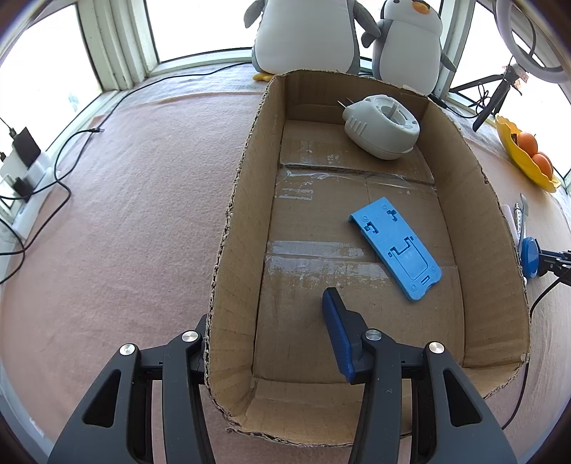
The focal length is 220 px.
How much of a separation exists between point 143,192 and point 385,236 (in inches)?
8.31

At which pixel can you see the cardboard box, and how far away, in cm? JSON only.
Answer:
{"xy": [246, 199], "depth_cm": 10.6}

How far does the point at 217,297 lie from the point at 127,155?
248 mm

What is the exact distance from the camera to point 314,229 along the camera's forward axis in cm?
15.2

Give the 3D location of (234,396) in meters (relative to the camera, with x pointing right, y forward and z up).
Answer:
(-0.019, 0.070, -0.064)

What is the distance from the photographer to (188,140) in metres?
0.211

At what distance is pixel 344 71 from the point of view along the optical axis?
26.8 cm

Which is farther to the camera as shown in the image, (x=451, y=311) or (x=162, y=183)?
(x=162, y=183)

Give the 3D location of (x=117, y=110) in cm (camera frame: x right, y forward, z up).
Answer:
(-32.6, 28.6, 25.1)

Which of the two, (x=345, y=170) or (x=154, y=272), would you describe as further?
(x=345, y=170)

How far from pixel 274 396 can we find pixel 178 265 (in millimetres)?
107

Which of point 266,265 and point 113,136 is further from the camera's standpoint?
point 113,136

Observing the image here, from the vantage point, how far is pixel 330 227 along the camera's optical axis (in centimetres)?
15.3

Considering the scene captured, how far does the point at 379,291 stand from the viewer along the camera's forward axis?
0.129 meters

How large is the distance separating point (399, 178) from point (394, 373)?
173mm

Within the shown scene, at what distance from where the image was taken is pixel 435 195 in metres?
0.171

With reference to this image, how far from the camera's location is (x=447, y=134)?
147 mm

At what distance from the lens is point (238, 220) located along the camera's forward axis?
0.095m
